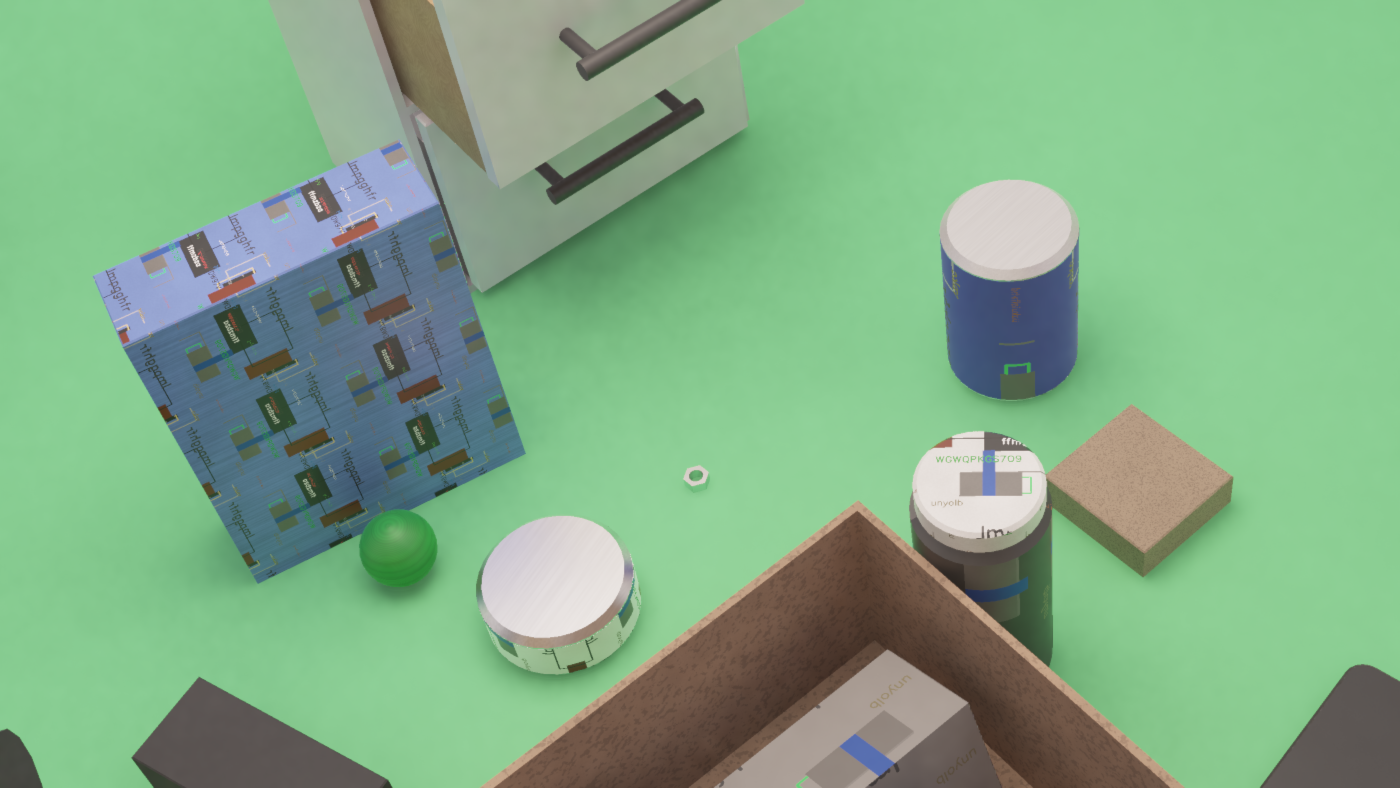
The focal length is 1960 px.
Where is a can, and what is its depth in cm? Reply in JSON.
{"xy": [559, 594], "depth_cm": 102.8}
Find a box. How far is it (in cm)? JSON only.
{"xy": [317, 358], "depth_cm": 100.8}
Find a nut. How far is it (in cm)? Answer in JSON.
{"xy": [697, 484], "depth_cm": 109.6}
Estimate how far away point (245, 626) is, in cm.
108.7
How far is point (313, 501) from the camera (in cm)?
107.9
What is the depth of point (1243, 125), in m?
1.22
